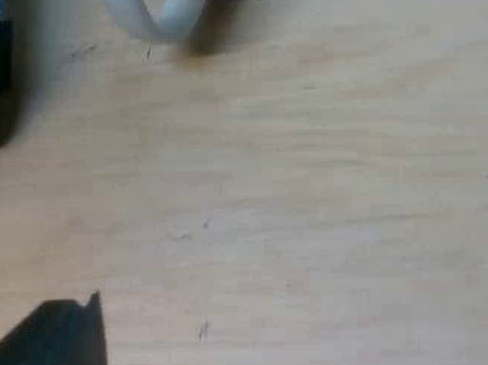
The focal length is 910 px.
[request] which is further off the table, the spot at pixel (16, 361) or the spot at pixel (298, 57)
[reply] the spot at pixel (16, 361)
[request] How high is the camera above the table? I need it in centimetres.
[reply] 27.2 cm
